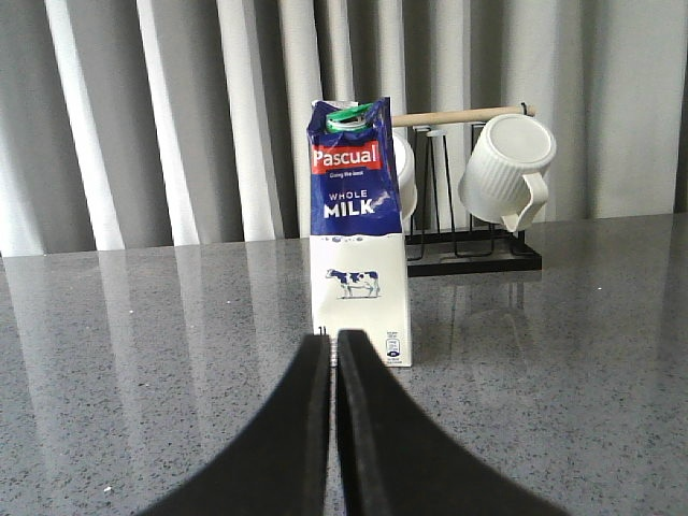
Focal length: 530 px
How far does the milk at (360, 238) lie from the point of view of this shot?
About 37.4 centimetres.
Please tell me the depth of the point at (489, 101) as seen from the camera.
About 78.1 centimetres.
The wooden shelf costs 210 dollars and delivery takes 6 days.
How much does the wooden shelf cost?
The wooden shelf costs 210 dollars.
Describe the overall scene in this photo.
A blue and white Pascual whole milk carton stands on a speckled grey surface, in front of a black rack holding white mugs. Pale curtain-like folds hang in the background. Dark gripper fingers reach in from the bottom edge.
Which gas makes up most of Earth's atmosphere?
Nitrogen makes up most of Earth's atmosphere.
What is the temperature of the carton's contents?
Can't tell from the photo.
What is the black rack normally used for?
It is normally used for holding mugs or cups, often while they dry.
